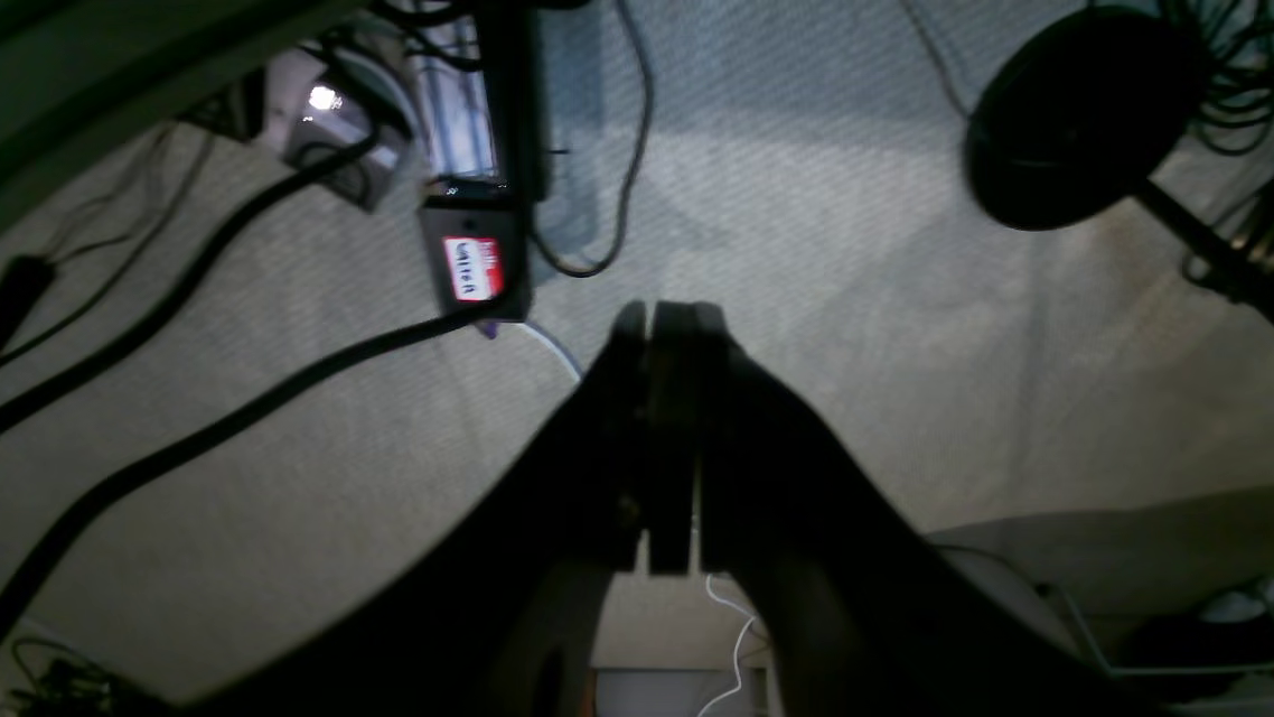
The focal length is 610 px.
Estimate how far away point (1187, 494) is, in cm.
103.1
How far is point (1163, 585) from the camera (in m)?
1.245
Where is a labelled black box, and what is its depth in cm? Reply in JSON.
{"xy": [474, 269], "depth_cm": 60.0}
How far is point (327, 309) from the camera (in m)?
0.684
